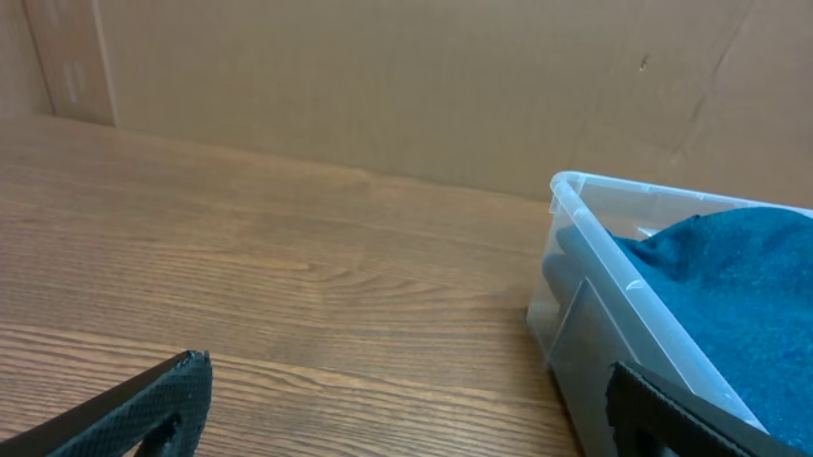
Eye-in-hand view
Test item: indicate whether the blue cloth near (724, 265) is located left or right of the gripper.
[A] right
[B] left
Answer: A
What is the forward (approach-axis) distance from the jaw tips to the blue cloth?
[A] 179mm
[B] 340mm
Answer: A
